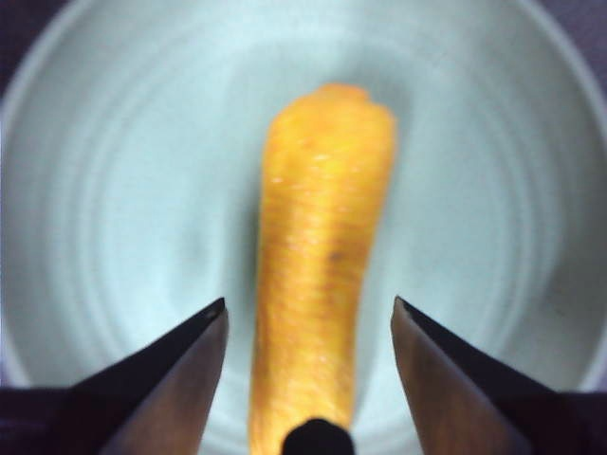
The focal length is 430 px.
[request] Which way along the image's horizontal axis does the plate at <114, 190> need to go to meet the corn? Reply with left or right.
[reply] Right
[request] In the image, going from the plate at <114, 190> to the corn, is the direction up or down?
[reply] Down
